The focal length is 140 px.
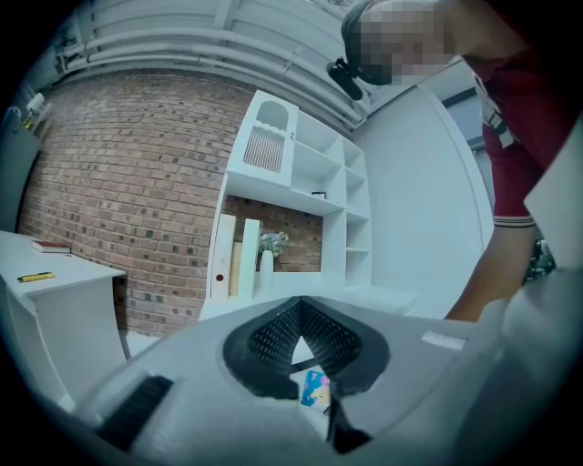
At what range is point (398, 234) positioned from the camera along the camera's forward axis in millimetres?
1073

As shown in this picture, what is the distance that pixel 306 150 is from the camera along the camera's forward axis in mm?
794

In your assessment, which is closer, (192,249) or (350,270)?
(192,249)

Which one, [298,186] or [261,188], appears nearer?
[261,188]

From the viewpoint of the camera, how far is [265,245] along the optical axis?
75.1cm

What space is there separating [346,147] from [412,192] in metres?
0.714

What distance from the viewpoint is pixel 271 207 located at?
3.069ft

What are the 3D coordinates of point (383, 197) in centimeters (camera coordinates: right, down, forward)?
(90.3, -35.2, 124.3)

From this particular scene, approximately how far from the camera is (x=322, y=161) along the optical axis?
0.886 metres

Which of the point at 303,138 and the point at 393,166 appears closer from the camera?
the point at 303,138

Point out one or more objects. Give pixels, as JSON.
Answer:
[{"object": "bandage box", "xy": [317, 390]}]

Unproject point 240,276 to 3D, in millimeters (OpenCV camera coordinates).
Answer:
(-211, 174, 499)

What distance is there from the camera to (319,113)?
136.4 centimetres

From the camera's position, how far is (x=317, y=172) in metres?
1.021

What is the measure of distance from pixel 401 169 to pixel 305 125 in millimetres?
996

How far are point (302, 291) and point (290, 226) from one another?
46.7 centimetres

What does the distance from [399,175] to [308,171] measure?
918 mm

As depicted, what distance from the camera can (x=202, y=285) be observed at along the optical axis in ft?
2.249
